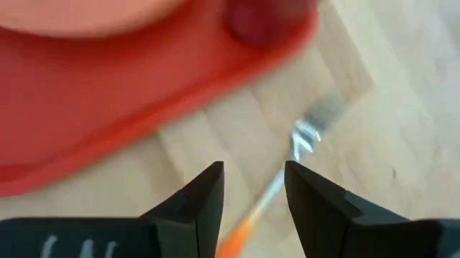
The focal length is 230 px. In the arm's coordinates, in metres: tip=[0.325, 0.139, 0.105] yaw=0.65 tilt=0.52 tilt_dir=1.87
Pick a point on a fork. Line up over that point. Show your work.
Fork: pixel (306, 132)
Where the gripper would land: (221, 164)
Error right in the image ≈ 0.084 m
Error up in the image ≈ 0.031 m
Image right, in the arm's axes = (cos(yaw), sin(yaw)) = (cos(0.65), sin(0.65)) = (0.796, 0.605)
Image up, in the arm's axes = (-sin(yaw), cos(yaw)) = (-0.605, 0.796)
Move = error right × image right + error up × image up = 0.084 × (0.796, 0.605) + 0.031 × (-0.605, 0.796) = (0.048, 0.075) m
New position = tip + move = (0.325, 0.139) + (0.048, 0.075) = (0.373, 0.214) m
Distance to move = √(0.048² + 0.075²) = 0.089 m
Already lined up (within 0.02 m)? 0.089 ≥ 0.02, so no
